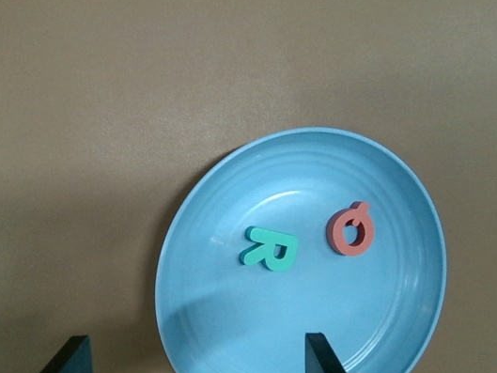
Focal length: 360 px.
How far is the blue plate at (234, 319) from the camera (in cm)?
23.4
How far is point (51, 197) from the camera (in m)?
0.216
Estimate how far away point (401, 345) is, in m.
0.255
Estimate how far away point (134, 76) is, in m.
0.222
